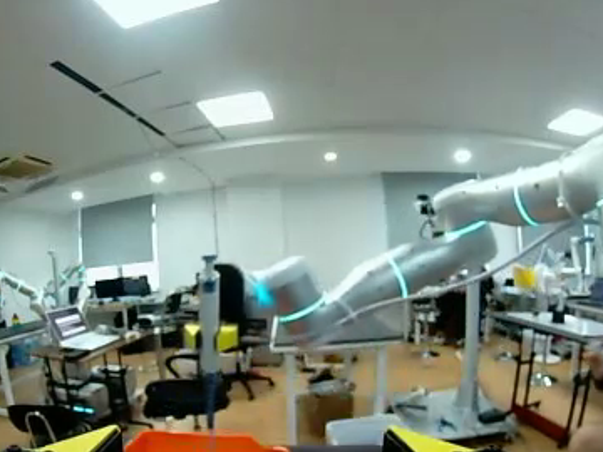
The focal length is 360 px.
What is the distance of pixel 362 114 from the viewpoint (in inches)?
139.55

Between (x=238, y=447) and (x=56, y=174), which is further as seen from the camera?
(x=56, y=174)

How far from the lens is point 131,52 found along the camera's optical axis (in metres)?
1.98

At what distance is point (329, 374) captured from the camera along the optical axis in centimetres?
259.7

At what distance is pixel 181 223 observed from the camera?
216.65 inches

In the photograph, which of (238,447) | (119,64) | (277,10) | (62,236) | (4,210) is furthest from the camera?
(62,236)

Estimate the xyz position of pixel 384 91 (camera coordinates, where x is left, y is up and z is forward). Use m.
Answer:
(-0.768, 1.242, 3.020)

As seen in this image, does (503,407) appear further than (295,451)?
Yes

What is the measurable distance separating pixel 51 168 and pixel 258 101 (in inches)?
107.69

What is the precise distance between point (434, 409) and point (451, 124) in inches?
117.81

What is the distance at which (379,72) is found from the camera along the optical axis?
8.797ft

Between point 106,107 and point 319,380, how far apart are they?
9.259 feet

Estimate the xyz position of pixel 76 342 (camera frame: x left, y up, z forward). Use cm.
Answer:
(139.9, -67.9, 180.5)

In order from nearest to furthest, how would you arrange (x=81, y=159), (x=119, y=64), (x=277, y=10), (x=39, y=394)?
1. (x=277, y=10)
2. (x=119, y=64)
3. (x=39, y=394)
4. (x=81, y=159)

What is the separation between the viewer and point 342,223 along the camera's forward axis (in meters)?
5.43

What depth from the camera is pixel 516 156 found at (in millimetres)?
4469

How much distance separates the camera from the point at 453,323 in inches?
164.49

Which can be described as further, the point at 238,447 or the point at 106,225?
the point at 106,225

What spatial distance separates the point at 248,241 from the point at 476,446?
4.24 m

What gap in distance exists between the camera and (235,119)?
3.33 m

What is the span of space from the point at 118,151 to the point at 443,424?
13.471 feet

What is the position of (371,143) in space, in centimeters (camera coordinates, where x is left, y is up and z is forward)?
(-84.6, 101.7, 418.1)

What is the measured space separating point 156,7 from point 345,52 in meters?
1.35
